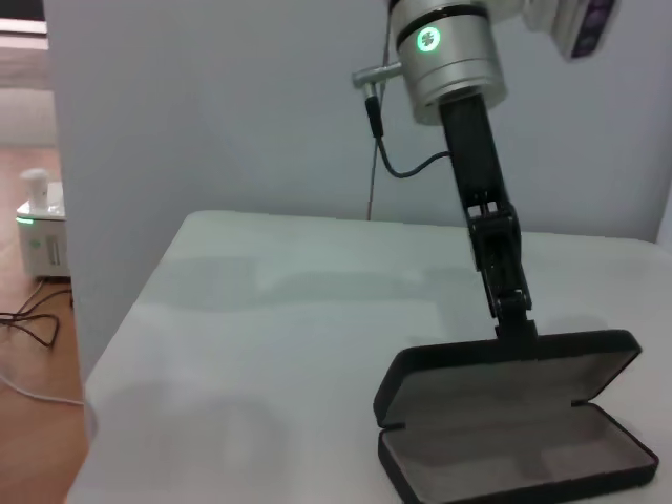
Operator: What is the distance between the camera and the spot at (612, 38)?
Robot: ~71.1 centimeters
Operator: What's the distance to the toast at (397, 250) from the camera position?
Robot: Not in frame
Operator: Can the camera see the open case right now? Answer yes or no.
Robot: Yes
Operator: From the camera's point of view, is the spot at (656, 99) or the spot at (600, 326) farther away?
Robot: The spot at (656, 99)
